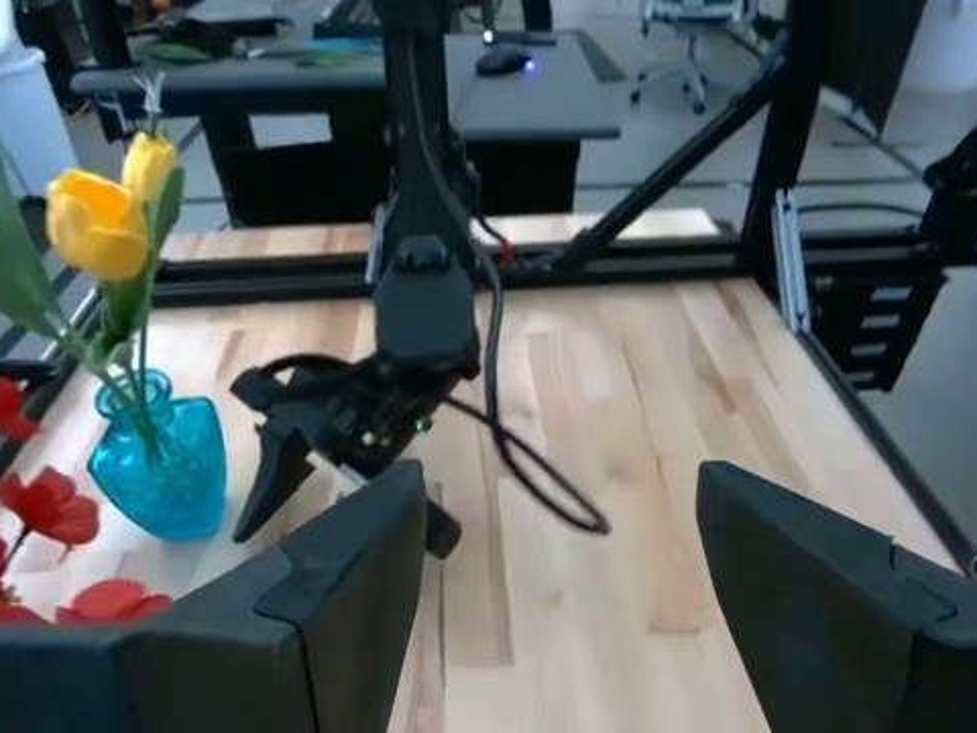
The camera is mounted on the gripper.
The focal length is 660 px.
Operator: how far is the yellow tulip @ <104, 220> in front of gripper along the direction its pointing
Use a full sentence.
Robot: Measured along the approach axis, the fingertips are short of the yellow tulip @ <104, 220> by 17.2 cm.
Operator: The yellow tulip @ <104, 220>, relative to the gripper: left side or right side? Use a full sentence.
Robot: The side of the gripper that the yellow tulip @ <104, 220> is on is the left.
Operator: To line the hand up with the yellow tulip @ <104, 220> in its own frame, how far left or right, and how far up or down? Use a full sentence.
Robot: It's 17.2 cm left and 2.3 cm up in the gripper's frame.
